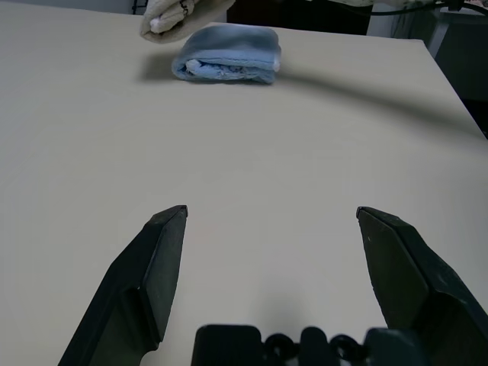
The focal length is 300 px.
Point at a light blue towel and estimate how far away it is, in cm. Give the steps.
Pixel: (224, 51)
Edges: (180, 51), (279, 55)
Apparent span = sqrt((279 - 180)**2 + (55 - 51)**2) = 99 px
True span ~ 14.8 cm
Distance = focal length * true span / apparent span = 300 * 14.8 / 99 = 44.8 cm
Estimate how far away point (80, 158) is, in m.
0.29
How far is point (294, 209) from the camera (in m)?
0.25
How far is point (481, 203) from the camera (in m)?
0.27
